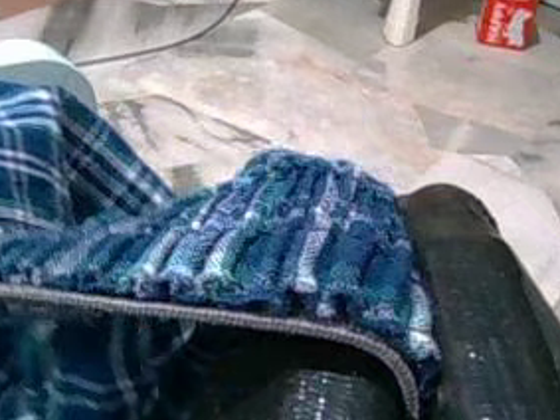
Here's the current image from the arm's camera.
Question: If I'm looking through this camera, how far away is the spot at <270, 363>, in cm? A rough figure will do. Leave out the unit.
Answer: 6

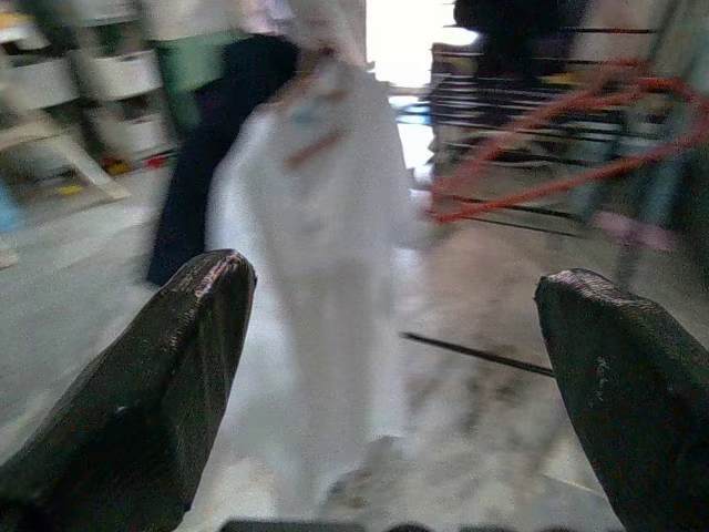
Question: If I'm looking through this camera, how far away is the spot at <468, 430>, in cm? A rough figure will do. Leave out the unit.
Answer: 94

